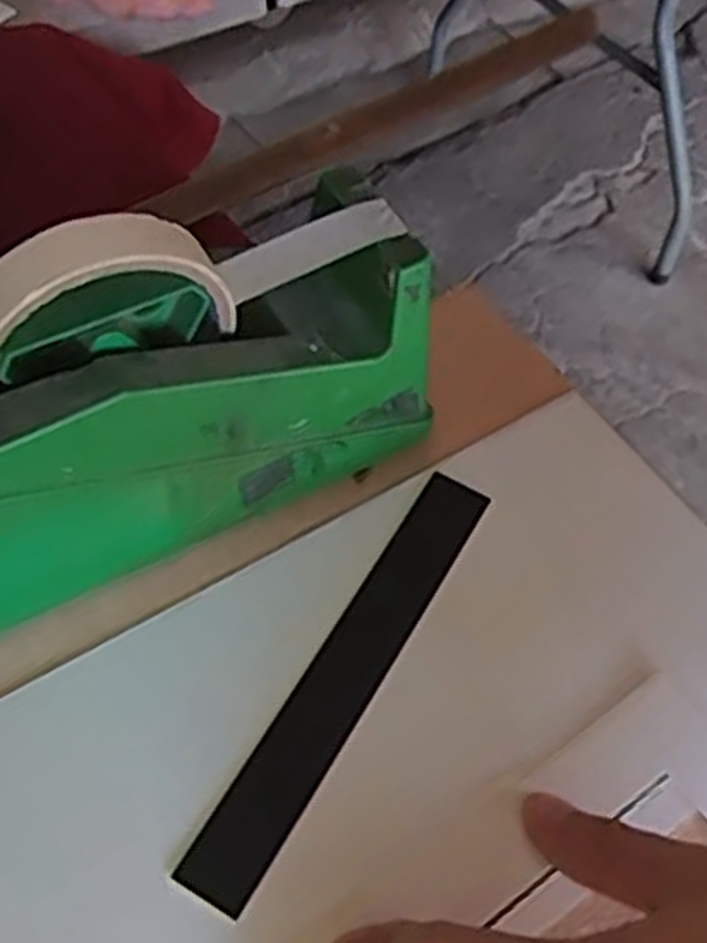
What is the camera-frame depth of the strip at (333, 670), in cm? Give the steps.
Opposite edges: (470, 487), (202, 900)
True size across the line of sight ≈ 16.9 cm
Apparent size = √((470 − 202)² + (900 − 487)²) = 492 px
Focal length ≈ 1030 px
Depth = focal length × true size / apparent size = 1030 × 16.9 / 492 = 35.4 cm
